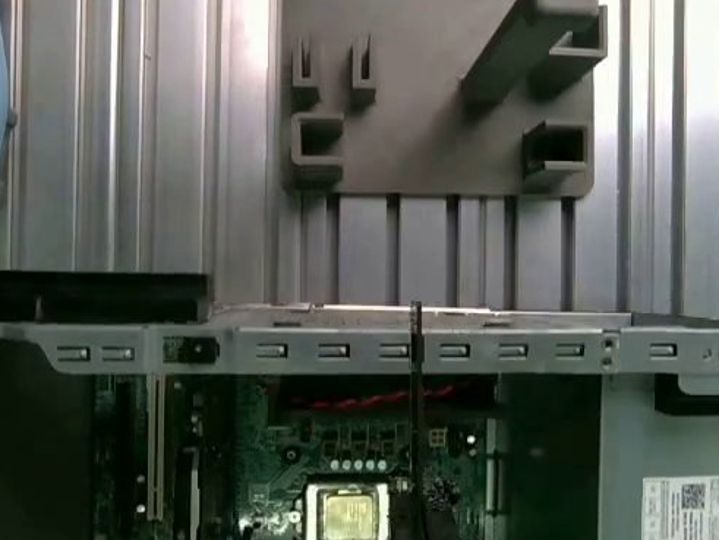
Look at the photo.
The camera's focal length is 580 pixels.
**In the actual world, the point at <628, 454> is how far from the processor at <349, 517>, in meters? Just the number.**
0.191

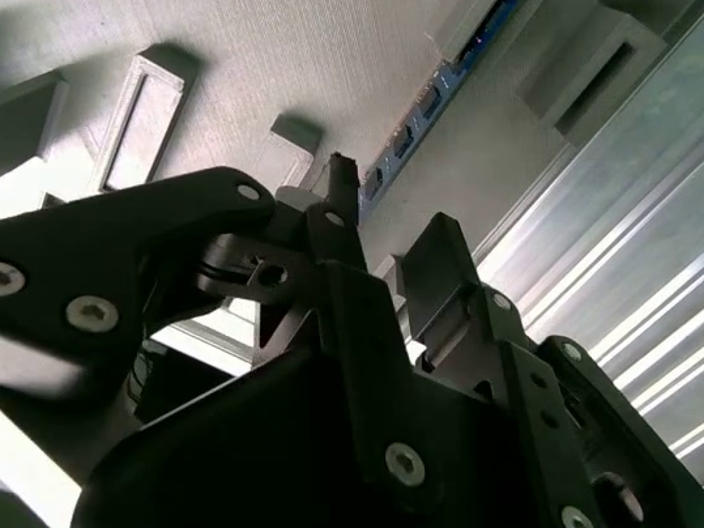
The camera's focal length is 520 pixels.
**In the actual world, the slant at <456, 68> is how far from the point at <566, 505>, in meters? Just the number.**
0.114

